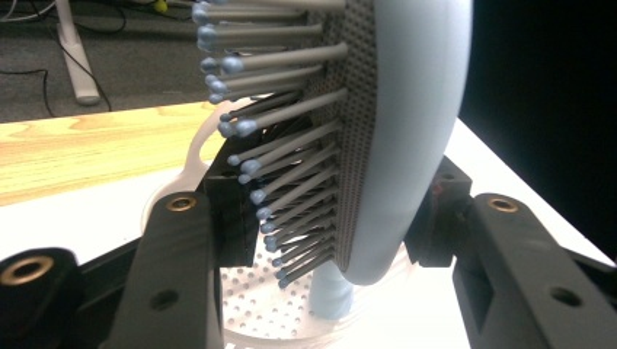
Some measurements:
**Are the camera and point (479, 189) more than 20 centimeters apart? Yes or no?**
yes

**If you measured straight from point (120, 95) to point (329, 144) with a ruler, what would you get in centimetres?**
distance from point (120, 95) to point (329, 144) is roughly 138.4 centimeters

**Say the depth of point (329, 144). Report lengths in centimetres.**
Point (329, 144) is at a depth of 7.7 centimeters.

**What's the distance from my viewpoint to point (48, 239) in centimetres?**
In this image, the depth of point (48, 239) is roughly 19.8 centimeters.

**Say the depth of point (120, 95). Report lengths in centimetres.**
From the lens, point (120, 95) is about 121.1 centimeters away.

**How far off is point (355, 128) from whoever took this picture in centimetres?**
Point (355, 128) is at a depth of 6.8 centimeters.

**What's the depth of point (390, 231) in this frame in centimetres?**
The photo places point (390, 231) at a depth of 8.4 centimeters.

